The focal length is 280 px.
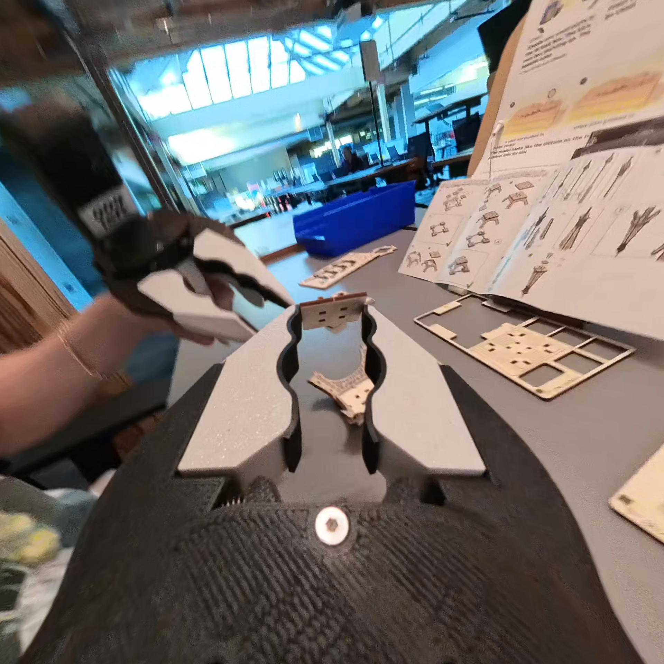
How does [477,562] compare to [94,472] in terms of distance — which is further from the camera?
[94,472]

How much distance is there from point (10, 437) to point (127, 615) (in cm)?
41.6

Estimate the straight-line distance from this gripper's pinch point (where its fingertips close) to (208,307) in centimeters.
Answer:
9.0

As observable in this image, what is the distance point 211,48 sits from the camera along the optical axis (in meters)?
4.095

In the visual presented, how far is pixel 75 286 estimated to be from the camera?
13.682ft

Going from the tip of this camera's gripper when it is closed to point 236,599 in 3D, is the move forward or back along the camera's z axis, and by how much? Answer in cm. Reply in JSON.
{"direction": "back", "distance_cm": 11.1}

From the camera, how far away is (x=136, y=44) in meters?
3.687

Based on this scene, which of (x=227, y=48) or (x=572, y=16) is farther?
(x=227, y=48)

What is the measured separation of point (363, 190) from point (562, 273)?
3.628 meters

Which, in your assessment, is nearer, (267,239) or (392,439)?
(392,439)

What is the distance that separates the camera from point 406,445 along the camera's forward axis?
0.068 metres

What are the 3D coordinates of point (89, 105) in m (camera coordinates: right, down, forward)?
(-3.867, -3.598, 4.435)

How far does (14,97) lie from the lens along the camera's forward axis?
3599 millimetres

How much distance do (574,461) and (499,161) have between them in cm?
40.9

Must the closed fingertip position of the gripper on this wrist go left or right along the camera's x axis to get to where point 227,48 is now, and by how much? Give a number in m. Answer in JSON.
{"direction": "left", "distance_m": 1.731}

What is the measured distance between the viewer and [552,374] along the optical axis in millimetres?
221

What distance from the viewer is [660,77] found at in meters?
0.266

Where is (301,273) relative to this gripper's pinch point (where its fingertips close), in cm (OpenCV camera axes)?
(-7.1, -12.3, 50.5)

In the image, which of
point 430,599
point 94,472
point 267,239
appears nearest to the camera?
point 430,599

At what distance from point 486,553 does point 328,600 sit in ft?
0.088

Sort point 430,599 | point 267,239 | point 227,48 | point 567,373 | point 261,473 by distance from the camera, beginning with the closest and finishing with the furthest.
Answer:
1. point 430,599
2. point 261,473
3. point 567,373
4. point 267,239
5. point 227,48

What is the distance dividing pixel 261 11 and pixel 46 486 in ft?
19.718

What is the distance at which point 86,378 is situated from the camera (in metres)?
0.314

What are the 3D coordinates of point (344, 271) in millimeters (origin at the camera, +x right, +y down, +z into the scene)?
(25, -122, 564)

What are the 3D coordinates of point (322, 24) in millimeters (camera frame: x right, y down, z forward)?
(-152, -4764, 4310)

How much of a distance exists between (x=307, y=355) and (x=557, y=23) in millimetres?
515

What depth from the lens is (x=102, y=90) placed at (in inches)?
146.20
